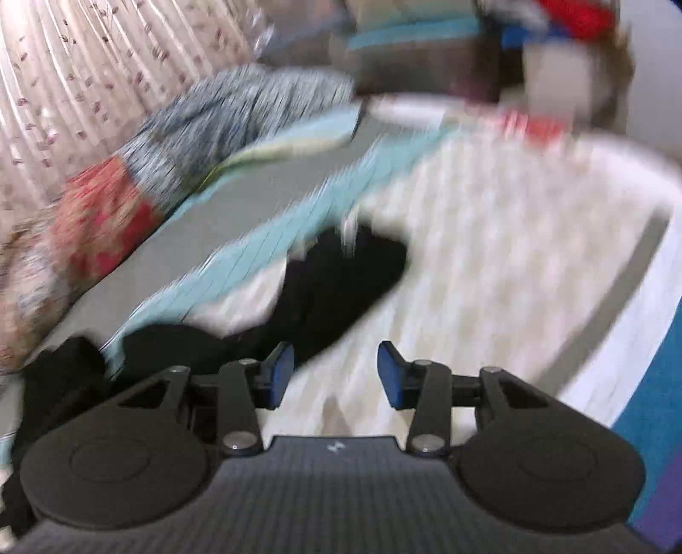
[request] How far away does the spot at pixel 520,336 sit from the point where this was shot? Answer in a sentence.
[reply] The depth is 7.1 inches.
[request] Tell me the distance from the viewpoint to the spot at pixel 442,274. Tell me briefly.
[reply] 9.7 inches from the camera.
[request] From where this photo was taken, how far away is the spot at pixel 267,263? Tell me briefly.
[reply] Looks like 13.8 inches.
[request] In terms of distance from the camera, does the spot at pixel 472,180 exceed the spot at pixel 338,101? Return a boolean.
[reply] False
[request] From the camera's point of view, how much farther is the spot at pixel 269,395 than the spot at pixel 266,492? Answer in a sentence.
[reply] It's 1.9 inches deeper.
